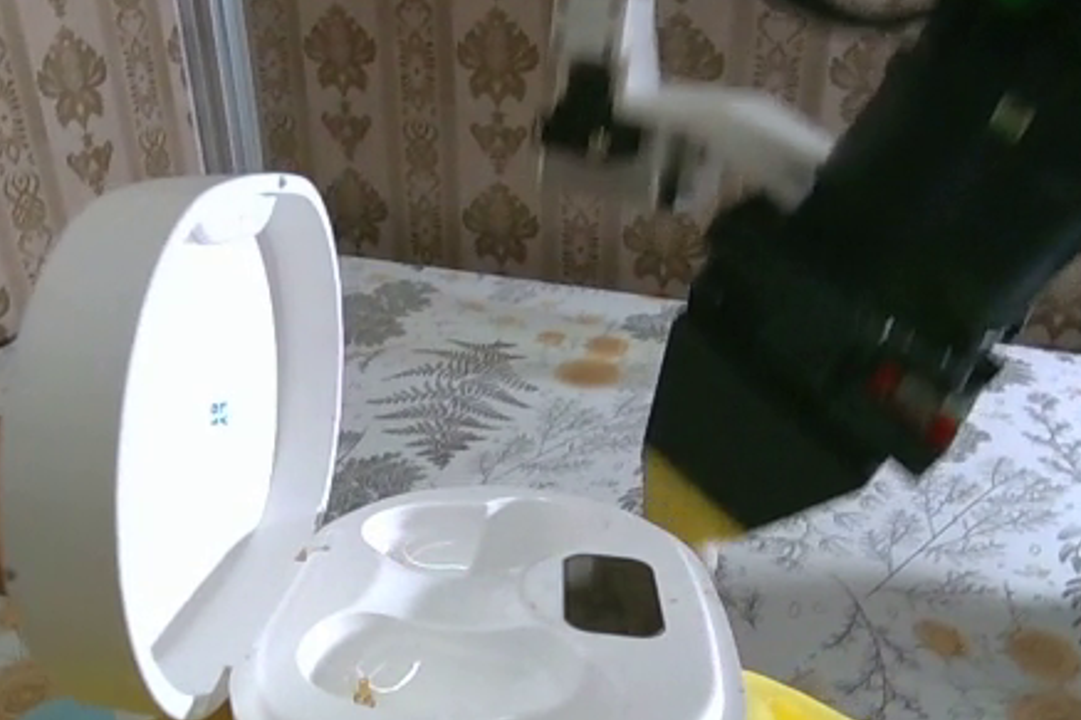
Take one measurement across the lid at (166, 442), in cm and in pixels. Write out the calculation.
Physical span ≈ 3.7 cm
Endpoints: (128, 709), (205, 175)
Span in the image = √((205 − 128)² + (709 − 175)²) = 540 px
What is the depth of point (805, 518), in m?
0.475
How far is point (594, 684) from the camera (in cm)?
7.0
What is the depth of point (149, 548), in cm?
7.5
